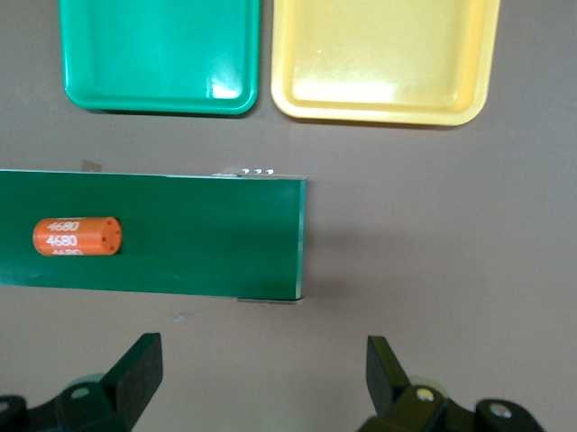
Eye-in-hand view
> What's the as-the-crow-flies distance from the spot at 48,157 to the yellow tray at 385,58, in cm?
Estimated: 48.4 cm.
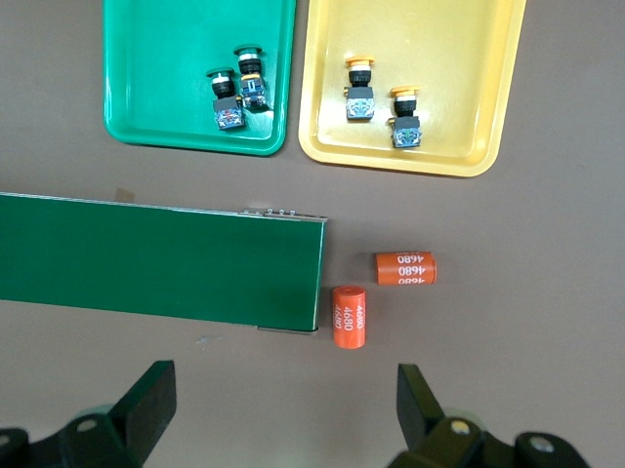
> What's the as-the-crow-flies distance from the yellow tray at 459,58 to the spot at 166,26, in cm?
Estimated: 40.1 cm.
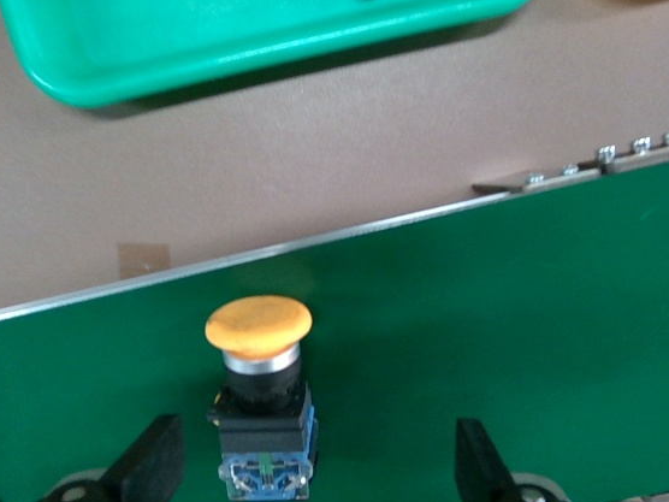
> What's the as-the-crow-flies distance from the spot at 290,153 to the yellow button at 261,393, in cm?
Estimated: 13.2 cm.
